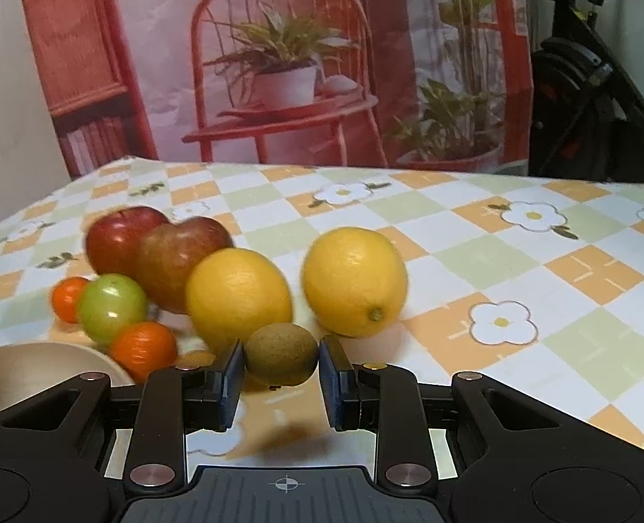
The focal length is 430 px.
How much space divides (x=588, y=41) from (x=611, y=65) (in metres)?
0.094

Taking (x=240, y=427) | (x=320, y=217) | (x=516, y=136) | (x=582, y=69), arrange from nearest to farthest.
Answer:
1. (x=240, y=427)
2. (x=320, y=217)
3. (x=582, y=69)
4. (x=516, y=136)

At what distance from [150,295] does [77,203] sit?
1.156ft

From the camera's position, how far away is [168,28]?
2.540 feet

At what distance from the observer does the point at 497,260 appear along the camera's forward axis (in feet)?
0.929

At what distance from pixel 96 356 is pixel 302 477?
7.20 inches

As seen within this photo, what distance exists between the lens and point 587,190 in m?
0.360

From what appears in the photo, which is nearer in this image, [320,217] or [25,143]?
[320,217]

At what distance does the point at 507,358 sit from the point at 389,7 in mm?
946

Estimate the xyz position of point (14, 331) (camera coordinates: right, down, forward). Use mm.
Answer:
(-238, 58, 276)

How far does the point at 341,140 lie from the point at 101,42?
1.959 feet

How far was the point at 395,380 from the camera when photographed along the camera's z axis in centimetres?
9.6

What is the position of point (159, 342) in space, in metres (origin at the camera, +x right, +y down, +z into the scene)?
(-0.083, 0.043, 0.213)

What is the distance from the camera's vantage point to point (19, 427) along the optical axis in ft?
0.211

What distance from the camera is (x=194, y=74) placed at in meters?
0.841

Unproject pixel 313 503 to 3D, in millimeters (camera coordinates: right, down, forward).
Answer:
(0, 34, 54)

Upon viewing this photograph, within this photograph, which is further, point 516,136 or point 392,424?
point 516,136

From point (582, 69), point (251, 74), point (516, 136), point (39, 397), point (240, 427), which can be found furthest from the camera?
point (516, 136)

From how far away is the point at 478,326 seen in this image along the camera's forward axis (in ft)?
0.755

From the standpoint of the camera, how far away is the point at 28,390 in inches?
8.15

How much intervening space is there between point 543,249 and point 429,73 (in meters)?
0.862

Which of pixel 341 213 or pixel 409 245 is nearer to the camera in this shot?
pixel 409 245

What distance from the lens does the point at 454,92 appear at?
104.4cm
